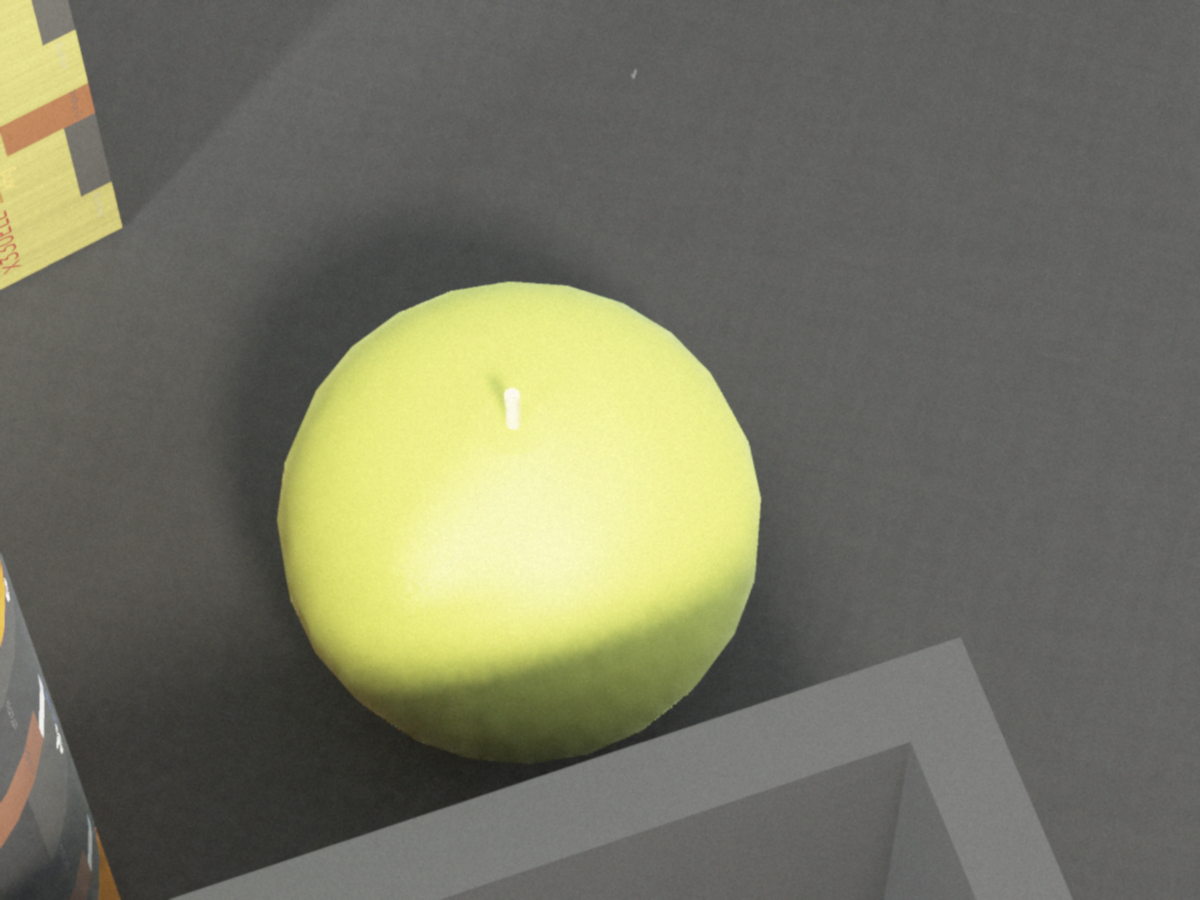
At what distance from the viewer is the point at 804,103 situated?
77.1 cm

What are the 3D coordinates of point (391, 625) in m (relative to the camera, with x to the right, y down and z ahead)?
(-0.035, 0.029, 0.658)

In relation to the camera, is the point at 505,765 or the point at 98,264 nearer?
the point at 505,765

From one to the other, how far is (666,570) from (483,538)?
0.032m

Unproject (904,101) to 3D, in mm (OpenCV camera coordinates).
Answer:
(59, -68, 771)

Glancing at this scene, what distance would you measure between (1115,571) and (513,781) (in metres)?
0.118

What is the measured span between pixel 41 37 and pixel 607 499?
0.133 metres

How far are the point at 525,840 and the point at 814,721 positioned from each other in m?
0.047

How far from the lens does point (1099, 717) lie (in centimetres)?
71.4

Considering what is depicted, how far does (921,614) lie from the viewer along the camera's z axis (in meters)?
0.723

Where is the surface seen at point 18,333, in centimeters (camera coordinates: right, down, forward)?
(-11.0, -2.2, 75.0)

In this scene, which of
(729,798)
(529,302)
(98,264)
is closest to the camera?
(729,798)

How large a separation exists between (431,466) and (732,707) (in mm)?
92

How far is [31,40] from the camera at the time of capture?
27.20 inches

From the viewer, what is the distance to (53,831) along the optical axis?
0.613 metres

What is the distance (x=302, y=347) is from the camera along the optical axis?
74.9cm

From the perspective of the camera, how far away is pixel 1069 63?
0.775m

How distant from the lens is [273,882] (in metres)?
0.575

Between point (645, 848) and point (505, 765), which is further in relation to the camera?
point (505, 765)

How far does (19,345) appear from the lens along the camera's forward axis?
29.50 inches

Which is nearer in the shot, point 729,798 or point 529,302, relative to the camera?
point 729,798

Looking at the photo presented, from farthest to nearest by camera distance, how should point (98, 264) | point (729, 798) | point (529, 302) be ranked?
point (98, 264) > point (529, 302) > point (729, 798)
